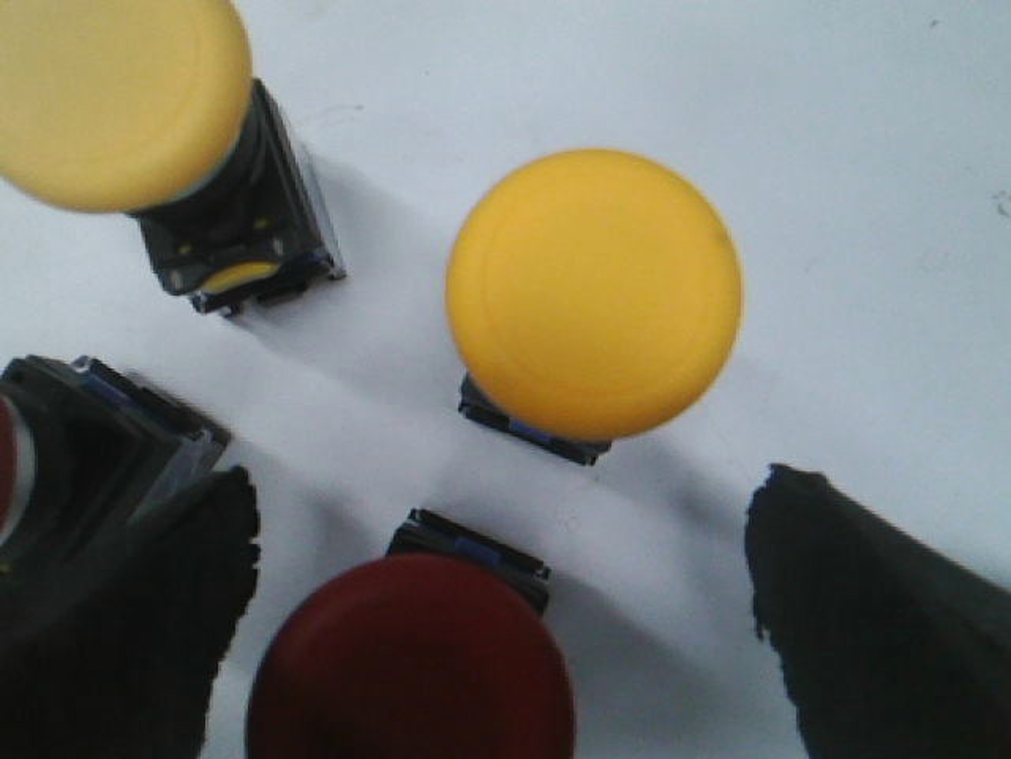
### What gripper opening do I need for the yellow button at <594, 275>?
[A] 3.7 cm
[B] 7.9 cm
A

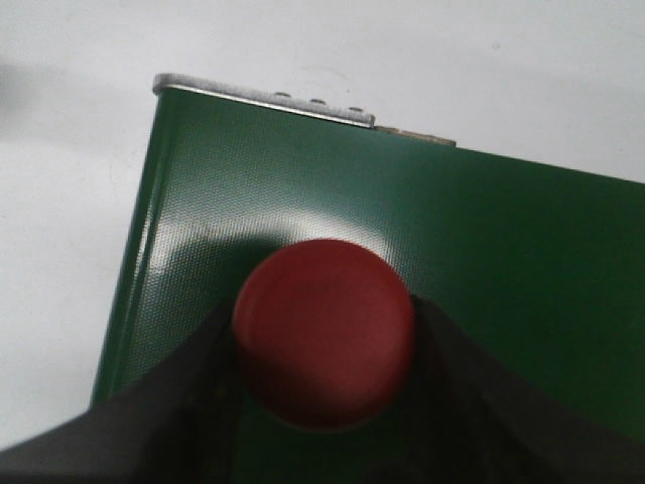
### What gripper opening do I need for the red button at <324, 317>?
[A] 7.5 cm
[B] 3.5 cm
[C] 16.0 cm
B

